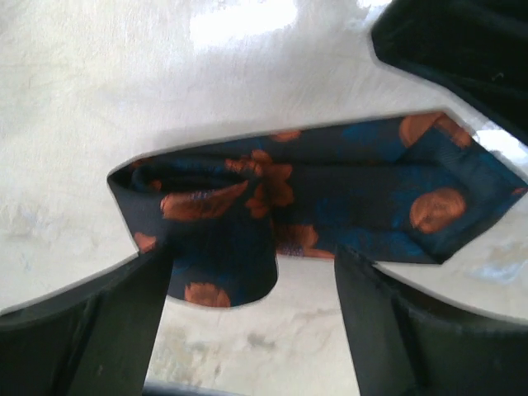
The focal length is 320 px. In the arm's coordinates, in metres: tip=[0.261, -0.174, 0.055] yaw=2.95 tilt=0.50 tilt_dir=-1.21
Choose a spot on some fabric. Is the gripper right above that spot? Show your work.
Fabric: at (404, 189)
Spot straight below the gripper: (252, 252)
Error right in the image ≈ 0.065 m
Error up in the image ≈ 0.027 m
Image right, in the arm's axes = (cos(yaw), sin(yaw)) = (cos(2.95), sin(2.95)) = (-0.982, 0.190)
Image up, in the arm's axes = (-sin(yaw), cos(yaw)) = (-0.190, -0.982)
Move = error right × image right + error up × image up = 0.065 × (-0.982, 0.190) + 0.027 × (-0.190, -0.982) = (-0.069, -0.014) m
Goal = tip + move = (0.261, -0.174) + (-0.069, -0.014) = (0.192, -0.188) m
Distance to move = √((-0.069)² + (-0.014)²) = 0.070 m
Lined up (within 0.02 m)? 0.070 ≥ 0.02, so no
